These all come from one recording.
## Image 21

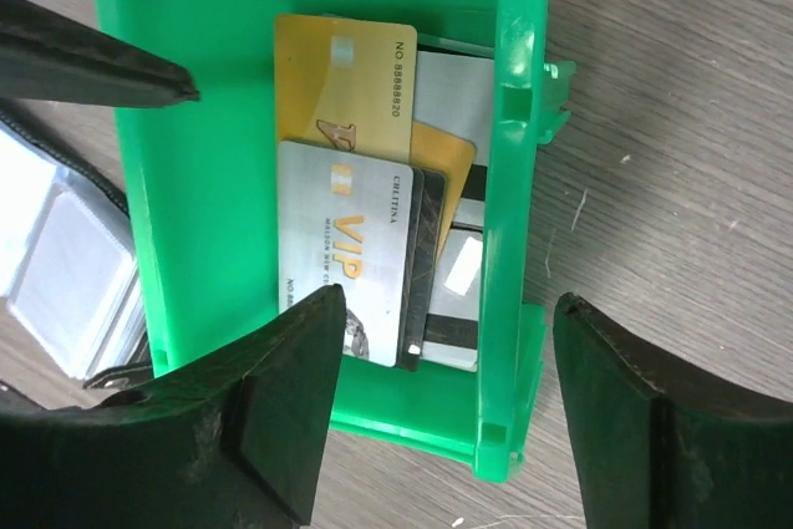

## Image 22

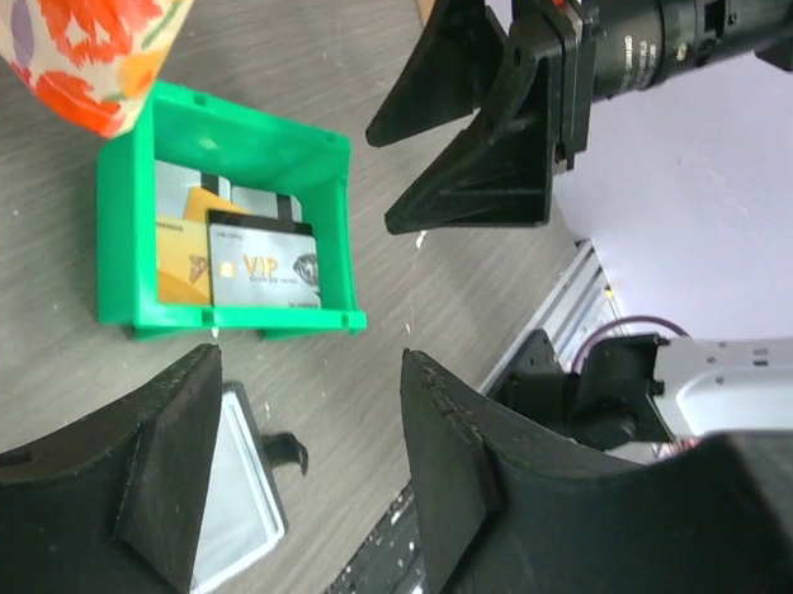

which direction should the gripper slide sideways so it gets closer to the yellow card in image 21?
left
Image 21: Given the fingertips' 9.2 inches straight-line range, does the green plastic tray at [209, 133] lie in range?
yes
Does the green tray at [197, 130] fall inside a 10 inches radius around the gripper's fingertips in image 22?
yes
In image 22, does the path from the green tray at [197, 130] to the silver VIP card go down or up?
down
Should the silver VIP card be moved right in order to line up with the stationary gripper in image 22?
yes
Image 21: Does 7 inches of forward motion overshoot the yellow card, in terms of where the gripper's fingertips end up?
yes
